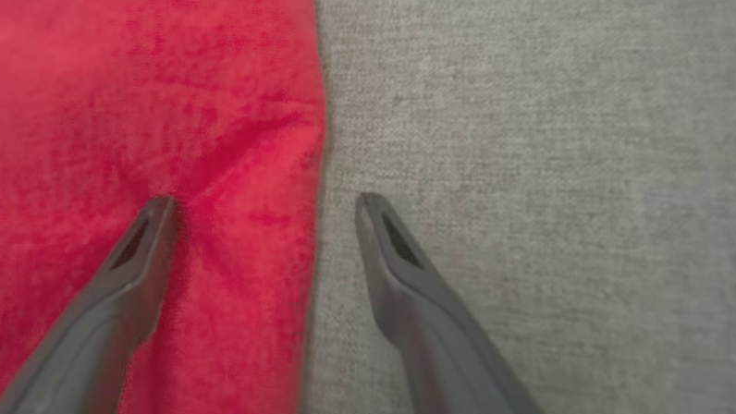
dist the spot at pixel <647, 171> to the spot at pixel <621, 249> in centimetres? Reply in plain English.
=> The distance is about 1.6 cm.
Estimate the distance that separates the spot at pixel <619, 33> and the spot at pixel <188, 325>. In centimetres, please. Reply in plain English.
=> About 11.3 cm, straight-line.
What's the camera depth reading for the spot at pixel <467, 403> in centimetres? Reply in plain English.
=> 6.7 cm from the camera.
Work out how far the spot at pixel <188, 325> is from the camera's viewpoint. In centimetres, please. Reply in plain English.
=> Somewhere near 9.6 cm.
What's the length of the vector from the spot at pixel <179, 197> to the spot at pixel <603, 364> in centimetres? Reply in plain English.
=> ~9.1 cm
Estimate the distance between the camera and the spot at pixel <619, 33>. In centimetres, please. Reply in plain English.
=> That's 10.6 cm.
Depth of the spot at pixel <179, 197> from the viewer in centimetres? Reply in plain English.
=> About 10.5 cm.
